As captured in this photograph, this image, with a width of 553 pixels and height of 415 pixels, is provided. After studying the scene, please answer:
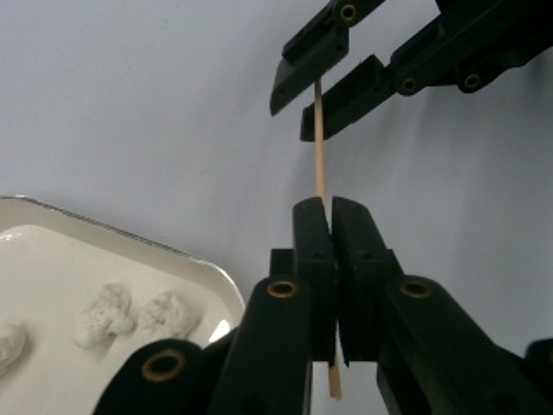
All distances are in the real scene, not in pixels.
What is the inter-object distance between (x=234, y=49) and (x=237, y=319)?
16.2 centimetres

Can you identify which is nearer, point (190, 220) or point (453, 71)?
point (453, 71)

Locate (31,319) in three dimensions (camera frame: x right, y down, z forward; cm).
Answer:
(-11.0, 5.0, 17.0)

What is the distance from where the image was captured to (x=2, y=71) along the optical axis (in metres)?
0.236

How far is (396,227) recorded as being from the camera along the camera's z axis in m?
0.178

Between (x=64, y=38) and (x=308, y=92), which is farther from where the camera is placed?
(x=64, y=38)

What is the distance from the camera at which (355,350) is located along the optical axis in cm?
7.8

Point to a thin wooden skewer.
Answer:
(320, 147)

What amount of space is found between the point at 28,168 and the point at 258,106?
13.0 cm

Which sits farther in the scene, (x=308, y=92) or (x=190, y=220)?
(x=308, y=92)

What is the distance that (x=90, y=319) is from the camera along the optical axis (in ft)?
0.518

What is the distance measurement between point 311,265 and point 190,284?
10.7 cm

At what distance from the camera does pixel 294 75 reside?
0.454 feet

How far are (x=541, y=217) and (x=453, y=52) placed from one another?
10.1 centimetres

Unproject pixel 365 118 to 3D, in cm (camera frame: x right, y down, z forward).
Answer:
(4.9, -4.9, 20.4)

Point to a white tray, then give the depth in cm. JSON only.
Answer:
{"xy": [52, 225], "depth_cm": 18.2}

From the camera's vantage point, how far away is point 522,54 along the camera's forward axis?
0.127m

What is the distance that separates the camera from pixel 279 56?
0.743ft

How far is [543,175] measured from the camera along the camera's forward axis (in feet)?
0.603
